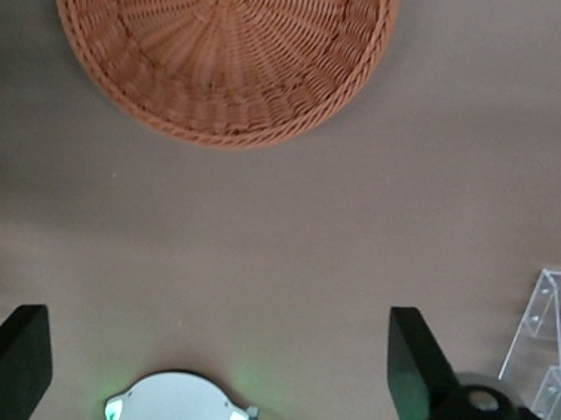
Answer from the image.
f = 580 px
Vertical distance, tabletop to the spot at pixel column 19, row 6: 0mm
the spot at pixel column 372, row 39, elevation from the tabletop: 55mm
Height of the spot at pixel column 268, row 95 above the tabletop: 19mm
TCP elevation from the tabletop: 419mm
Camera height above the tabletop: 547mm
